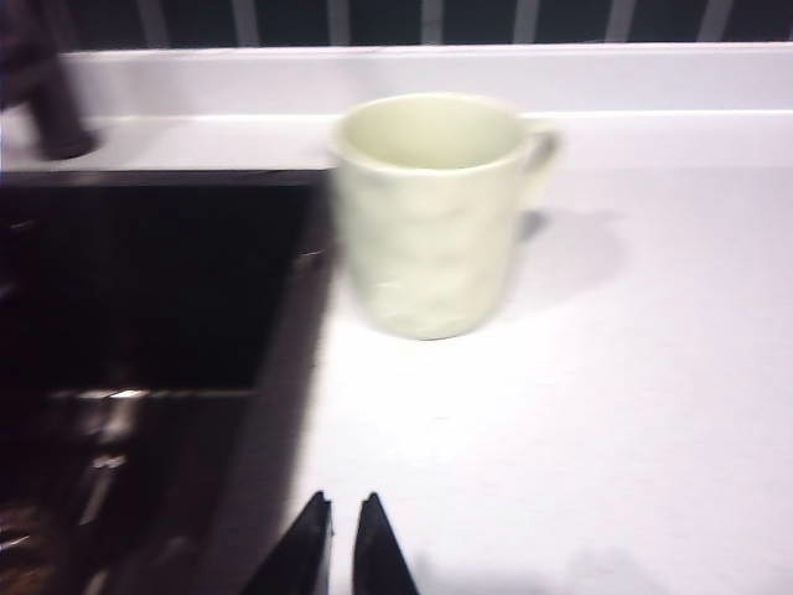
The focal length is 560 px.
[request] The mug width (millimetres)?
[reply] 91
